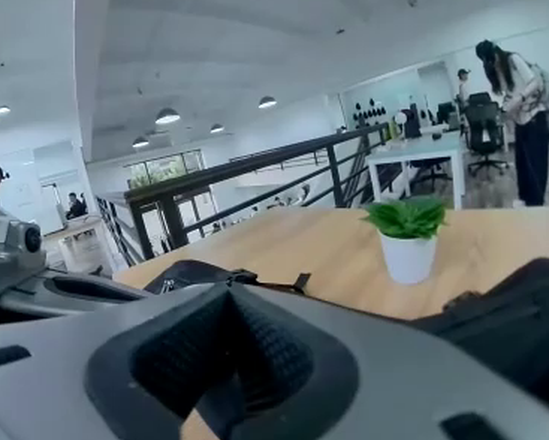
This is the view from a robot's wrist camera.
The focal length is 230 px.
[request] Give the pixel coordinates of the plant.
[reply] (406, 234)
[request] checking depth order, the point at (66, 229) or the point at (406, 192) nearer the camera?
[reply] That's the point at (66, 229).
